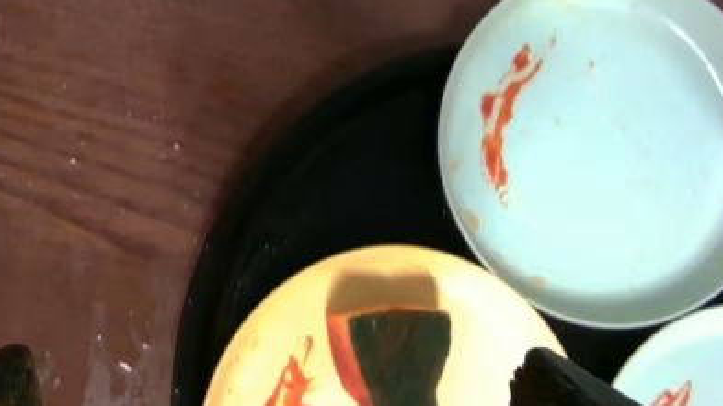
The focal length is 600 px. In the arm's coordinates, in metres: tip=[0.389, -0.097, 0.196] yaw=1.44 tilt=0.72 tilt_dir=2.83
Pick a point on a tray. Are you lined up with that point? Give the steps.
Tray: at (339, 191)
Going straight down, the gripper lands at: (209, 339)
Error right in the image ~ 0.065 m
Error up in the image ~ 0.074 m
Image right, in the arm's axes = (cos(yaw), sin(yaw)) = (cos(1.44), sin(1.44)) = (0.130, 0.991)
Image up, in the arm's axes = (-sin(yaw), cos(yaw)) = (-0.991, 0.130)
Move = error right * image right + error up * image up = 0.065 * (0.130, 0.991) + 0.074 * (-0.991, 0.130) = (-0.065, 0.074) m
New position = tip + move = (0.389, -0.097) + (-0.065, 0.074) = (0.324, -0.023) m
Length of the move = sqrt((-0.065)**2 + 0.074**2) = 0.098 m
Lined up (within 0.02 m)? 0.098 >= 0.02, so no
